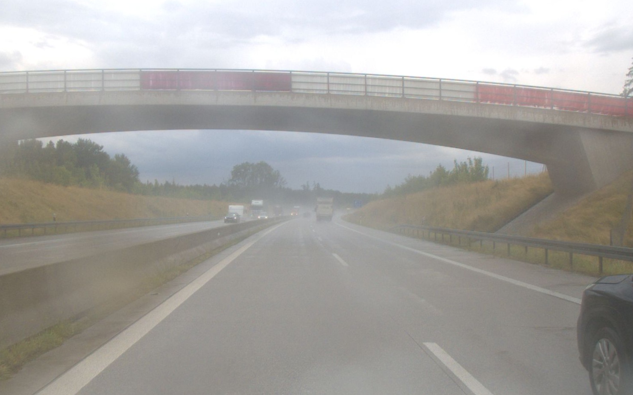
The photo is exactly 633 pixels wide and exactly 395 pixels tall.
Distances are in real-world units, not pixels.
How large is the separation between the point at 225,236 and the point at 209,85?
9.83 meters

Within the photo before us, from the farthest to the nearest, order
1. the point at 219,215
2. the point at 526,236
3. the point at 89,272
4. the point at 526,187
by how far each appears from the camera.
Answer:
the point at 526,187 > the point at 526,236 > the point at 219,215 > the point at 89,272

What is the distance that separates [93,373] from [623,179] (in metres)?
31.8

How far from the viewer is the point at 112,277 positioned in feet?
39.2

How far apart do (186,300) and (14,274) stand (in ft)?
13.9

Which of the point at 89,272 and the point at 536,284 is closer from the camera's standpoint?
the point at 89,272

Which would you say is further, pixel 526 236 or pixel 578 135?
pixel 578 135

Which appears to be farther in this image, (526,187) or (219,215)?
(526,187)

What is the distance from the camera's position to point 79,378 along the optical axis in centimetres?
619

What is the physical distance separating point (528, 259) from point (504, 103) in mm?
15056

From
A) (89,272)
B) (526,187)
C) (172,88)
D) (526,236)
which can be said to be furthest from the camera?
(526,187)

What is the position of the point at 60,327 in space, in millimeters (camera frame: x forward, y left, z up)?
(8240, 3094, -1493)

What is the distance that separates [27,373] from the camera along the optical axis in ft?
21.1

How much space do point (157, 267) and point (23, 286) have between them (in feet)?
24.6

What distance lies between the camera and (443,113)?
3668 cm

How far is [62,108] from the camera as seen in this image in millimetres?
36167

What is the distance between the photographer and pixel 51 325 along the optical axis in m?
7.55

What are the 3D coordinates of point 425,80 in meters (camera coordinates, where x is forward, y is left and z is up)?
(36.86, -5.76, 5.91)

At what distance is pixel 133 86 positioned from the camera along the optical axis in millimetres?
36309

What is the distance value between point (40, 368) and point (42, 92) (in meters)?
32.4

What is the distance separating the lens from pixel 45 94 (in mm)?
35922

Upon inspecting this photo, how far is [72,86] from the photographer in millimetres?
36362

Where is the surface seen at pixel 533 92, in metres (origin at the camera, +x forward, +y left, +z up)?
(37.19, -11.62, 5.38)
